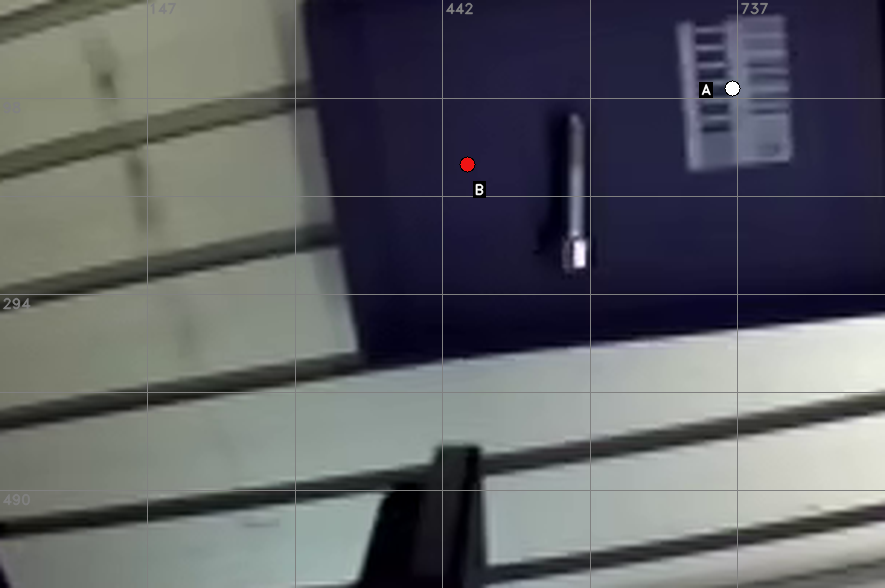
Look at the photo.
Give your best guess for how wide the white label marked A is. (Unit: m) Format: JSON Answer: {"value_m": 0.036}
